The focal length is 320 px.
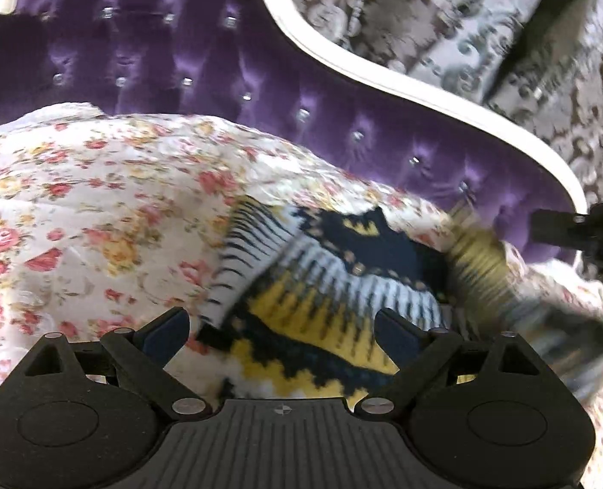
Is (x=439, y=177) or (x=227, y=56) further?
(x=439, y=177)

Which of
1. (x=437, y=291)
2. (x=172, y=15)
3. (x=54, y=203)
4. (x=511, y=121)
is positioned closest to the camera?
(x=54, y=203)

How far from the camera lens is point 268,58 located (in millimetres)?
415

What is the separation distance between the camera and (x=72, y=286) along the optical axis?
15.2 centimetres

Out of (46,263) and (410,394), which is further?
(46,263)

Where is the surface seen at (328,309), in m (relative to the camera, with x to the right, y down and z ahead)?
(0.017, 0.041, 0.195)

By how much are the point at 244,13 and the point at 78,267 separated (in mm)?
423

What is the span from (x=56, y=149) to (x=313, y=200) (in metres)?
0.288

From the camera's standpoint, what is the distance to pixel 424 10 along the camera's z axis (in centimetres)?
36.4

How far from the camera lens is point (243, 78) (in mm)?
423

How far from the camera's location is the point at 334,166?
0.447 meters

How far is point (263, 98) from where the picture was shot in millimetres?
440

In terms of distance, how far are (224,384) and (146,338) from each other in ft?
0.181

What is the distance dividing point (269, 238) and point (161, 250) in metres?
0.080

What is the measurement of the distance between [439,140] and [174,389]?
487 millimetres

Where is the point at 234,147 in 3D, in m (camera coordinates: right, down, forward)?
(-0.077, -0.114, 0.356)

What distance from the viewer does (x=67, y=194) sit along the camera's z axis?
213 mm

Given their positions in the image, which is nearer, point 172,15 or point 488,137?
point 172,15

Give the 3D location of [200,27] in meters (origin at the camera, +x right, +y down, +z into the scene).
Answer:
(-0.144, -0.319, 0.372)

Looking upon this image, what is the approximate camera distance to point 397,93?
17.29 inches

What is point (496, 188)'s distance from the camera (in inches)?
17.78

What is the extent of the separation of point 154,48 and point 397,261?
0.439m

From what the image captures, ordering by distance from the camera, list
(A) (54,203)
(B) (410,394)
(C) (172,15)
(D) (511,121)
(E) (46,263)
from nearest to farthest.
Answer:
(B) (410,394), (E) (46,263), (A) (54,203), (C) (172,15), (D) (511,121)
